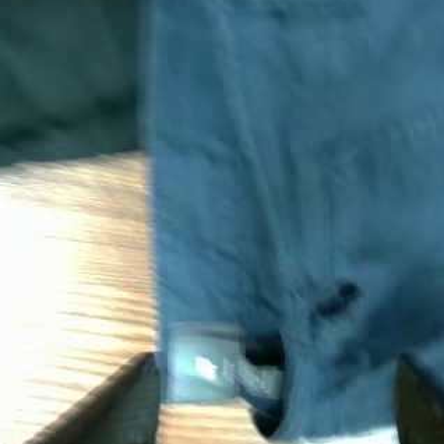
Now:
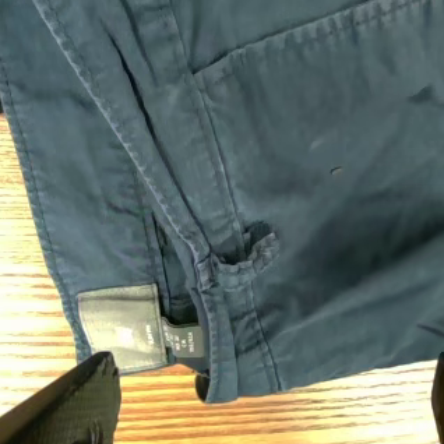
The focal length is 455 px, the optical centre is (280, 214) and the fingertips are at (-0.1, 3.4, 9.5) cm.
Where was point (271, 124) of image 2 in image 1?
[373, 199]
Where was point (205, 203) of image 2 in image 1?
[316, 260]
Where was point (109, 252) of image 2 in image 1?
[208, 290]
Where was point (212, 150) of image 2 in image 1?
[328, 215]
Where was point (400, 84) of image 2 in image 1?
out of view
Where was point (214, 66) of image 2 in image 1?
[342, 146]
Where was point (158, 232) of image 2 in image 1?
[254, 280]
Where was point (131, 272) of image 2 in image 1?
[223, 311]
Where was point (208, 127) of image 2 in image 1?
[328, 196]
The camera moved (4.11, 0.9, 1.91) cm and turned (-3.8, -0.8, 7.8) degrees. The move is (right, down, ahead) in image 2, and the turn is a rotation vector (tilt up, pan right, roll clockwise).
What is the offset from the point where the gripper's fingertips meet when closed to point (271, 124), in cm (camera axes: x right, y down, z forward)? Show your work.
In image 1: (373, 199)
Lens distortion: small
Corrected for the turn = (373, 199) rotated by (3.8, 0.8, -7.8) degrees = (375, 156)
Disparity in x = 375 - 271 = 104 px
Pixels from centre = 375 - 280 = 95 px
Depth = (focal length * move right - pixels from centre * move ahead) / disparity = (455 * 4.11 - 95 * 1.91) / 104 = (1870.05 - 181.45) / 104 = 1688.6 / 104 = 16.2 cm
Right of the camera = (x - centre x) * depth / focal length = (271 - 280) * 16.2 / 455 = -0.3 cm
Down from the camera = (y - centre y) * depth / focal length = (124 - 214) * 16.2 / 455 = -3.2 cm
Offset = (right, down, depth) - fingertips = (-0.3, -3.2, 16.2) - (-0.1, 3.4, 9.5) = (-0.2, -6.6, 6.7) cm
Between the fingers? no
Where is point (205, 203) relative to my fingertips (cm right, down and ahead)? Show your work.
In image 1: (316, 260)
Lens distortion: small
Corrected for the turn = (316, 260) rotated by (3.8, 0.8, -7.8) degrees = (326, 224)
Disparity in x = 326 - 205 = 121 px
Pixels from centre = 326 - 280 = 46 px
Depth = (focal length * move right - pixels from centre * move ahead) / disparity = (455 * 4.11 - 46 * 1.91) / 121 = (1870.05 - 87.86) / 121 = 1782.19 / 121 = 14.7 cm
Right of the camera = (x - centre x) * depth / focal length = (205 - 280) * 14.7 / 455 = -2.4 cm
Down from the camera = (y - centre y) * depth / focal length = (203 - 214) * 14.7 / 455 = -0.4 cm
Offset = (right, down, depth) - fingertips = (-2.4, -0.4, 14.7) - (-0.1, 3.4, 9.5) = (-2.3, -3.8, 5.2) cm
Between the fingers? no
